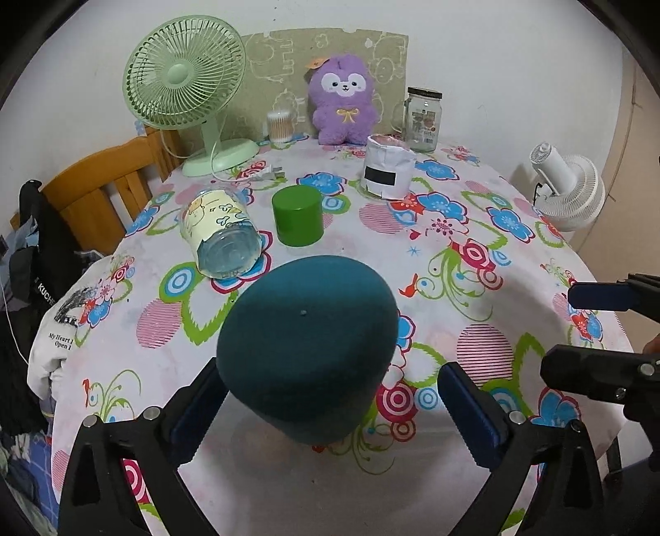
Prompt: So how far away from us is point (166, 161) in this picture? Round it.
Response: 18 in

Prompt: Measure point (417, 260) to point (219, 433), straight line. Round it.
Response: 9 in

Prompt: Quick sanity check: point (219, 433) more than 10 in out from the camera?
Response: No

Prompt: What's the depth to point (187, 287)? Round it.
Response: 9 in

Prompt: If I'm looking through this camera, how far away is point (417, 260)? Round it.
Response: 10 in

